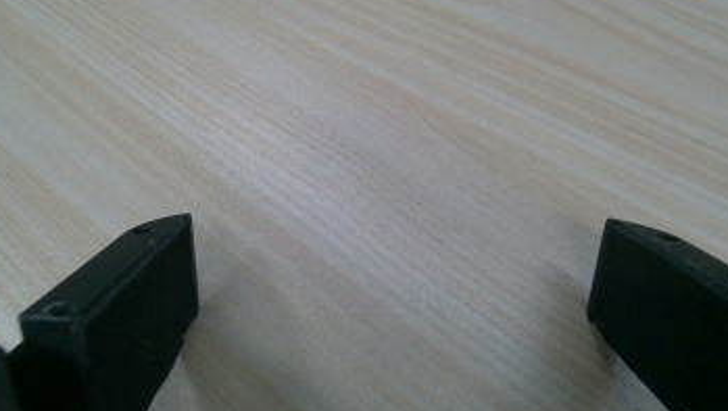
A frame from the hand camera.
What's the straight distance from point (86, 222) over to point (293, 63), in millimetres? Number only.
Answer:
71
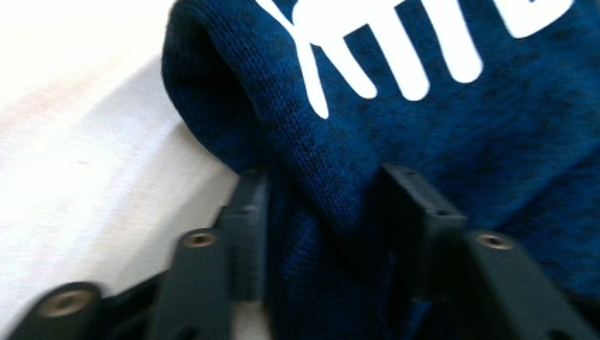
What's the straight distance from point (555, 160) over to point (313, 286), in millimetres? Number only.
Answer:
90
